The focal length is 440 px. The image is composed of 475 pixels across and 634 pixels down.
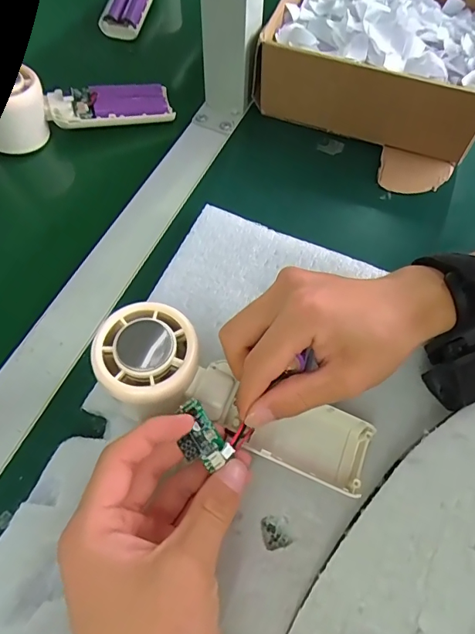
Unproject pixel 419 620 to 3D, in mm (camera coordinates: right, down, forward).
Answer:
(90, 148, 223)

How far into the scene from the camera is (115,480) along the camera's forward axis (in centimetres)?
21.0

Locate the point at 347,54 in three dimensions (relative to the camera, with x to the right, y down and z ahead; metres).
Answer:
(0.097, -0.231, 0.372)

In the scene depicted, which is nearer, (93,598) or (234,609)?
(93,598)

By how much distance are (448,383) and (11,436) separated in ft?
0.886

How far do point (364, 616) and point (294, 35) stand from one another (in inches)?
16.78

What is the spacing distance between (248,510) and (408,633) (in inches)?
3.80

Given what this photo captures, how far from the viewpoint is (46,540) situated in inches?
9.94

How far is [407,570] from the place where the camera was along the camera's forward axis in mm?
230

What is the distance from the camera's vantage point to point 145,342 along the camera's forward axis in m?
0.245

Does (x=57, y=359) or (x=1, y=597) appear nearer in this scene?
(x=1, y=597)

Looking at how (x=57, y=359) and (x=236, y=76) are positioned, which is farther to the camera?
(x=236, y=76)

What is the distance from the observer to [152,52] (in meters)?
0.503

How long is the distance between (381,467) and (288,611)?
0.308 ft

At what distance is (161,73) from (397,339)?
43.9cm

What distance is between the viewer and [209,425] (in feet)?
0.776

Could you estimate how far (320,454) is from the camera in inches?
10.42

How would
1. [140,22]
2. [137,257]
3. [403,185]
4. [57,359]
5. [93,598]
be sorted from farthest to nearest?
[140,22] > [403,185] > [137,257] > [57,359] > [93,598]

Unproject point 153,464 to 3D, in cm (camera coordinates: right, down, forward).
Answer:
(-4.2, 7.4, 23.5)

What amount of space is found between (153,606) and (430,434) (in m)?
0.168

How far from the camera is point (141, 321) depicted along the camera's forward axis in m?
0.250

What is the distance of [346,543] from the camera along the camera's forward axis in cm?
23.8

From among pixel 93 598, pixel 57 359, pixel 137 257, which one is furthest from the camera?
pixel 137 257
